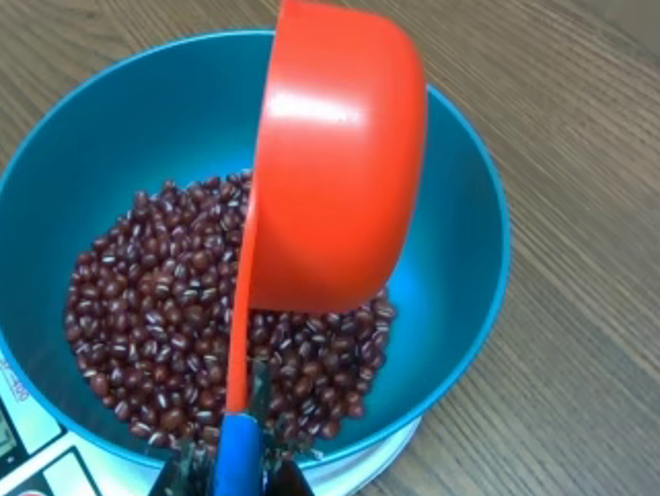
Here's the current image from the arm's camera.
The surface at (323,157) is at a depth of 119 millimetres.
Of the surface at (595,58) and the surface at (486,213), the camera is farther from the surface at (595,58).
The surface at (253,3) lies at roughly 424 millimetres from the camera.
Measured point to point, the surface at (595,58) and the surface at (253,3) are 208 millimetres apart.
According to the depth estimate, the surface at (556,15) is 427 millimetres from the camera.
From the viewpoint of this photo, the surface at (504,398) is 293 millimetres away.
